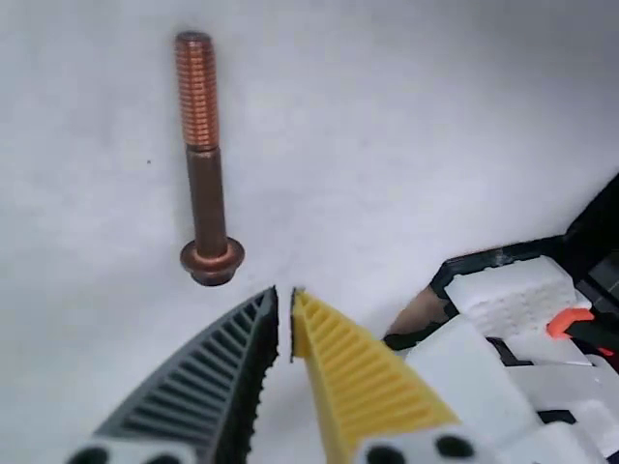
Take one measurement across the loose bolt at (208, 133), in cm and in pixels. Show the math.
Actual size ≈ 8.0 cm
Edges: (206, 34), (213, 285)
Apparent size = sqrt((213 - 206)^2 + (285 - 34)^2) = 251 px
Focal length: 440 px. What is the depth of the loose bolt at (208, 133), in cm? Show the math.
Depth = focal length * actual size / apparent size = 440 * 8.0 / 251 = 14.0 cm
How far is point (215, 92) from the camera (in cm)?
12.1
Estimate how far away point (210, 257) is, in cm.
14.8
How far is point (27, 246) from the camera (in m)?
0.141
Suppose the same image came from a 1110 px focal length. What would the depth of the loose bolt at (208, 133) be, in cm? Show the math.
Depth = focal length * actual size / apparent size = 1110 * 8.0 / 251 = 35.4 cm
